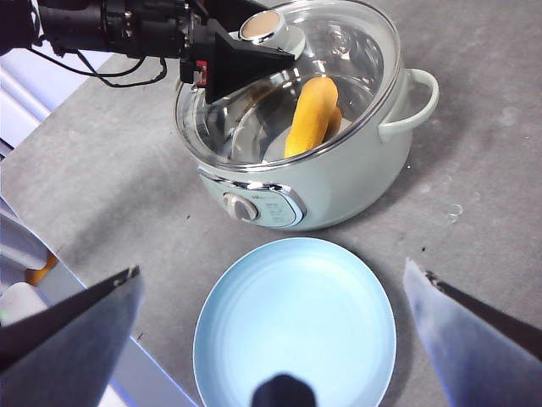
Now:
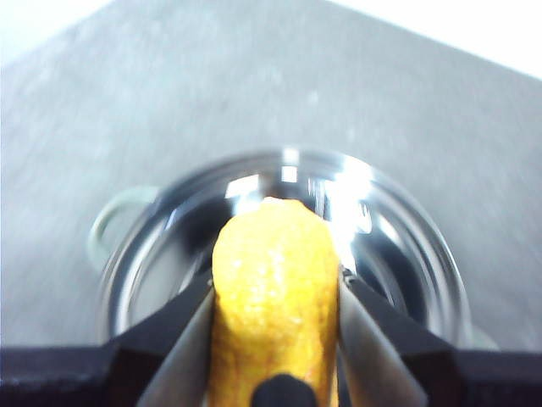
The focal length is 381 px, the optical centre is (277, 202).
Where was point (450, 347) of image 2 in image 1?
on the gripper
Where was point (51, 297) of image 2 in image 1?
[158, 169]
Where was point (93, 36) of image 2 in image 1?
hidden
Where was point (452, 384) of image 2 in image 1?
on the gripper
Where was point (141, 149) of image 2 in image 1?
hidden
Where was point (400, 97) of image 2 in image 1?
out of view
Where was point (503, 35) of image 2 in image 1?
out of view
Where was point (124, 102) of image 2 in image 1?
hidden
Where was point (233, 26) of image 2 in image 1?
out of view
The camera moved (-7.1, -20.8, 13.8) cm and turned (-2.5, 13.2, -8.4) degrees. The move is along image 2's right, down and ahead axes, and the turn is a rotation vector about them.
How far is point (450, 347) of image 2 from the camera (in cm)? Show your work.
In image 1: it moves with the camera, so can't triangulate
Depth by eye ≈ 8.3 cm
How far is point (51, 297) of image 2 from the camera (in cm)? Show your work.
In image 1: (158, 169)
Lens distortion: small
Corrected for the turn = (158, 169) rotated by (2.5, -13.2, 8.4) degrees = (60, 122)
Disparity in y = 122 - 297 = -175 px
Pixels from centre = 122 - 202 = -80 px
Depth = (focal length × move down - pixels from centre × move ahead) / disparity = (381 × (-20.8) - (-80) × 13.8) / (-175) = (-7924.8 - (-1104)) / (-175) = -6820.8 / (-175) = 39.0 cm
